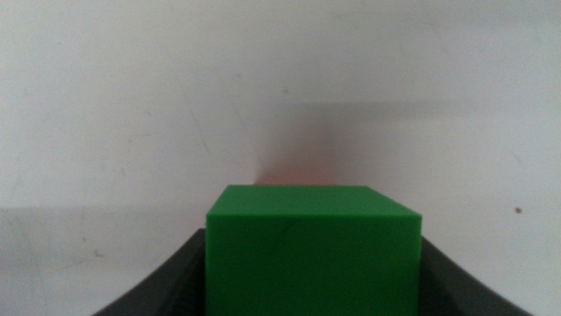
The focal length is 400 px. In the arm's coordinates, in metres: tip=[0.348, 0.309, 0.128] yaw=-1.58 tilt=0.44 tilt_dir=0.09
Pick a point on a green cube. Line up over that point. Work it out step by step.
Green cube: pixel (312, 254)
Spot straight below the gripper: (302, 263)
Offset right in the image ≈ 0.003 m
Offset up in the image ≈ 0.005 m
Image right, in the arm's axes = (cos(yaw), sin(yaw)) = (cos(-1.58), sin(-1.58)) = (-0.009, -1.000)
Image up, in the arm's axes = (-sin(yaw), cos(yaw)) = (1.000, -0.009)
Move = offset right × image right + offset up × image up = 0.003 × (-0.009, -1.000) + 0.005 × (1.000, -0.009) = (0.005, -0.003) m
New position = tip + move = (0.348, 0.309) + (0.005, -0.003) = (0.353, 0.306) m
Length of the move = √(0.005² + (-0.003)²) = 0.006 m
Lined up before the move (within 0.02 m)? 0.006 < 0.02, so yes
